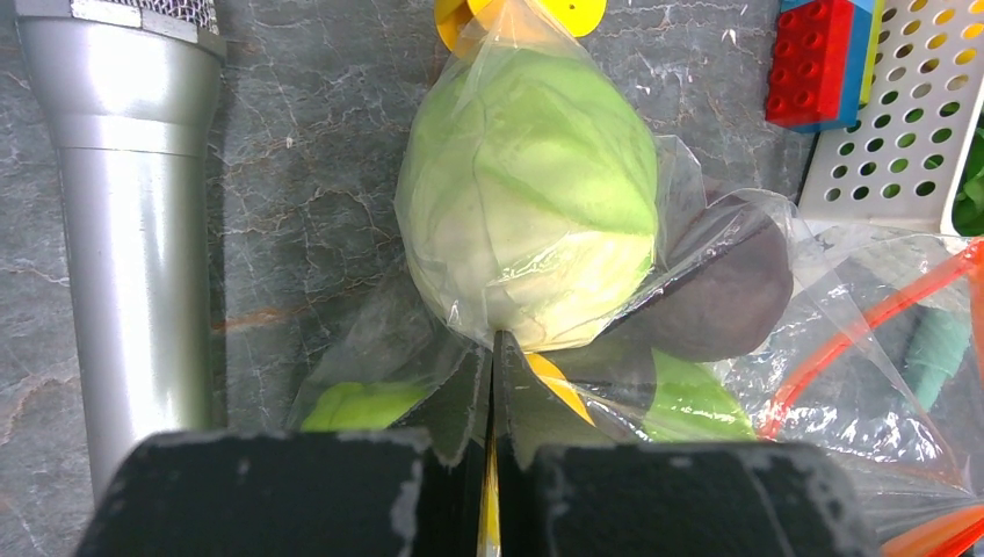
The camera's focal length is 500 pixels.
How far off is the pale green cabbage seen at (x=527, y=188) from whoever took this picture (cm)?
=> 13.5 cm
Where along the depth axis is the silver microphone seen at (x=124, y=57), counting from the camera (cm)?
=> 12.2 cm
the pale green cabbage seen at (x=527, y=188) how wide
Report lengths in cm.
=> 7.6 cm
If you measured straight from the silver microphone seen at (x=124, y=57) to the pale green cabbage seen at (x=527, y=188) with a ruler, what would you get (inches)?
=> 4.1 in
